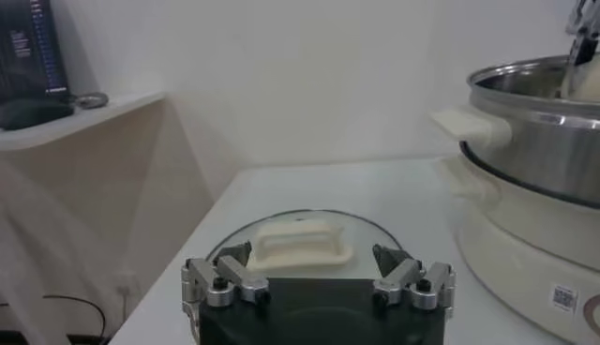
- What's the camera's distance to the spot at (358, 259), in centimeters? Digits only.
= 41.1
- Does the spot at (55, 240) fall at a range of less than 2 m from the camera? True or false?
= True.
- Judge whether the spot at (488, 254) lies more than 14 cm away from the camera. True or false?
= True.
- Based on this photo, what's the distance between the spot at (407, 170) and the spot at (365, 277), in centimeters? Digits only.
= 31.6
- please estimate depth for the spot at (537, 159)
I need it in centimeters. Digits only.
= 23.7
